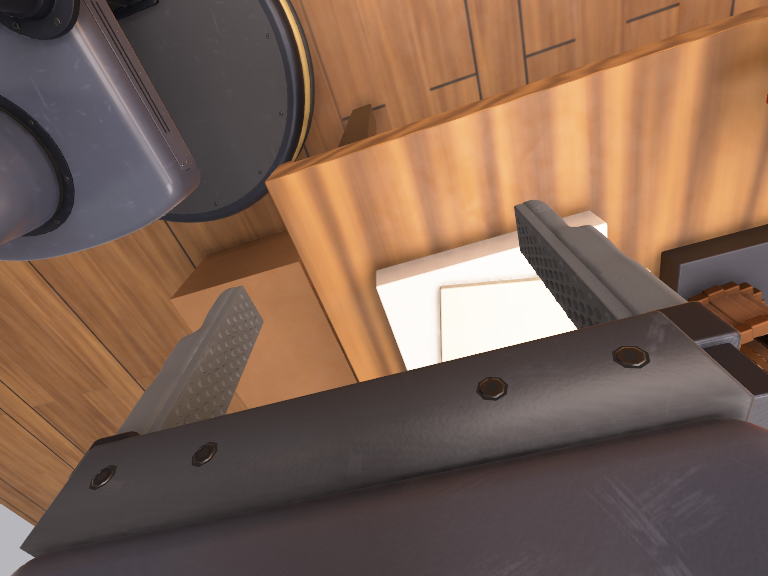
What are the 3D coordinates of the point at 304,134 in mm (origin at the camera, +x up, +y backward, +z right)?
(347, -871, -180)

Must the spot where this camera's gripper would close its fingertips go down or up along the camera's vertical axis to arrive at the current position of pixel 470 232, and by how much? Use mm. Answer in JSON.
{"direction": "up", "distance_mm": 48}

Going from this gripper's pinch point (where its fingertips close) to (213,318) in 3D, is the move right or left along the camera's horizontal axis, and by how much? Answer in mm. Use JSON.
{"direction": "left", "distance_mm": 60}

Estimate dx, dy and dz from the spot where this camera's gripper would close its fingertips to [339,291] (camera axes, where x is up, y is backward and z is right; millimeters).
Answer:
(-12, -264, -46)

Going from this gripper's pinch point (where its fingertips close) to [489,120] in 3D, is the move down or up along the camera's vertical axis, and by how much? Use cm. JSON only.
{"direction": "up", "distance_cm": 13.7}

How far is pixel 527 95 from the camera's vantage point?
12.73 inches

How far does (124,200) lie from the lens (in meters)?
0.44

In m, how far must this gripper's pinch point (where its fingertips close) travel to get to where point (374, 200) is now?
0.23

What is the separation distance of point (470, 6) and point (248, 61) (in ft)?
1.76

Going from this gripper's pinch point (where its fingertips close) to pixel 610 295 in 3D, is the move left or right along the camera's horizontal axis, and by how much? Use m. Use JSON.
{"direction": "right", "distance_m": 0.054}

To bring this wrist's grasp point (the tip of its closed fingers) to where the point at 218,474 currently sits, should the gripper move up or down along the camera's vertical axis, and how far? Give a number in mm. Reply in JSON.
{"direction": "down", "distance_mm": 38}

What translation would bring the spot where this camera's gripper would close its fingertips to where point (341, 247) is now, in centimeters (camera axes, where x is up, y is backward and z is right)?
(3.3, -23.6, -4.1)

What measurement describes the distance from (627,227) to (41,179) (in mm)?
600

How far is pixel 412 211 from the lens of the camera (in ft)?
1.23

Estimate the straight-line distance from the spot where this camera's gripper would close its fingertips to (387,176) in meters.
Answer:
0.22

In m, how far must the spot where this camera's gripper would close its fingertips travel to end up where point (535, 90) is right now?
0.27

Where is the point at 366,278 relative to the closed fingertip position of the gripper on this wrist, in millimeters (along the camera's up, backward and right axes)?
(2, -256, -17)

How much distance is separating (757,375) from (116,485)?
110mm

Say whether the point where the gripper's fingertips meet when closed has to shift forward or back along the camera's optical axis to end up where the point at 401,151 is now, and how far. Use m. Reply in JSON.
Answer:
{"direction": "forward", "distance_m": 0.188}

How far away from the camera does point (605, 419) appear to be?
0.05 m
